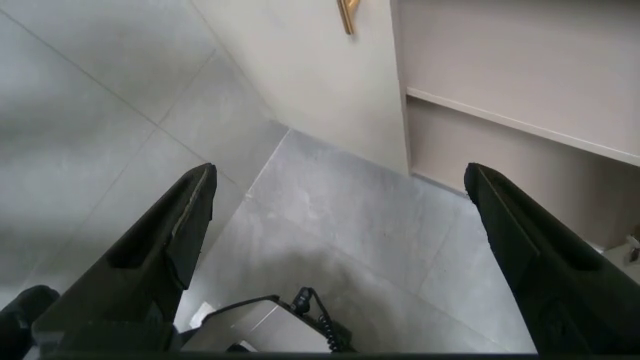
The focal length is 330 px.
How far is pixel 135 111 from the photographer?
59.4 centimetres

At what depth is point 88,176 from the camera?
0.59 m

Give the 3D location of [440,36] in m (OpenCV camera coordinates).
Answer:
(0.192, -0.225, 0.514)

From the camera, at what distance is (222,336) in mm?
626

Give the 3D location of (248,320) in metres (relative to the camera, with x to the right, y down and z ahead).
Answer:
(-0.135, 0.271, 0.618)

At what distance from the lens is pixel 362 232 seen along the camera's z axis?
84.7cm

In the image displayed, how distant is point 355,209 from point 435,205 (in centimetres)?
20.3

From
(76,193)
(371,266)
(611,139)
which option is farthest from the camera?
(371,266)

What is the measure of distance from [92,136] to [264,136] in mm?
436

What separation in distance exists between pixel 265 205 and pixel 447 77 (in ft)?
2.09

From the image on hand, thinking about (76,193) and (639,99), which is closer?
(639,99)

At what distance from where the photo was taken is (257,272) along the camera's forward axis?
0.91 meters

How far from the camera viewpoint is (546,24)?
18.52 inches

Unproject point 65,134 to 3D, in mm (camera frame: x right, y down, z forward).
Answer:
(-415, -72, 527)

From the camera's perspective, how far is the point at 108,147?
1.951 ft

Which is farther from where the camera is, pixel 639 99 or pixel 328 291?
pixel 328 291

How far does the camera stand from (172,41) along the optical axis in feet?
1.90

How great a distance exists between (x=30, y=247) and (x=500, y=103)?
2.638 ft

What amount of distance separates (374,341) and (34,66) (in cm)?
81.4

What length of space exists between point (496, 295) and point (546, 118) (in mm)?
416

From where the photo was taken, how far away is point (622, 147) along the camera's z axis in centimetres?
38.6

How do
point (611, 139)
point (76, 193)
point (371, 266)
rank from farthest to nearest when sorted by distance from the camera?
point (371, 266) > point (76, 193) > point (611, 139)

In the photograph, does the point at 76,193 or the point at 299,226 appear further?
the point at 299,226
